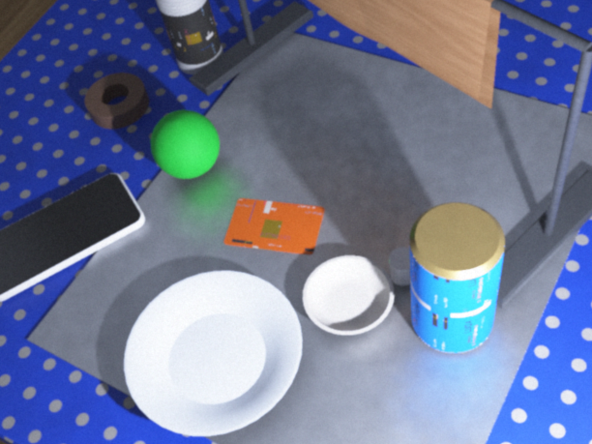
> What's the depth to the can @ 455,275? [centimeters] Answer in a sentence.
The distance between the camera and the can @ 455,275 comes out to 52.9 cm.
> How do the plate @ 213,353 and the spot at 464,2 compare, which is closer to the camera? Answer in a sentence.
Depth-wise, of the plate @ 213,353 and the spot at 464,2, the nearer is the spot at 464,2.
> From where this photo was taken, how far away is the card @ 275,225? [centimeters] Answer in a sentence.
In this image, the depth of the card @ 275,225 is roughly 72.2 cm.
> What's the z-distance of the spot at 8,256 from the camera? [centimeters] Answer in a sentence.
From where the picture was taken, the spot at 8,256 is about 73.4 cm away.
> Judging by depth only, is the spot at 237,232 nearer to the viewer than the spot at 211,74? (Y/N)
Y.
> Compare the depth of the spot at 482,311 and the spot at 171,133; which is closer to the camera? Answer in a sentence.
The spot at 482,311 and the spot at 171,133 differ in depth, and the closer of them is the spot at 482,311.
> Work out how far the spot at 244,316 is from the camera's viewpoint. [centimeters] Answer in a sentence.
Measured from the camera, the spot at 244,316 is 66.6 cm away.
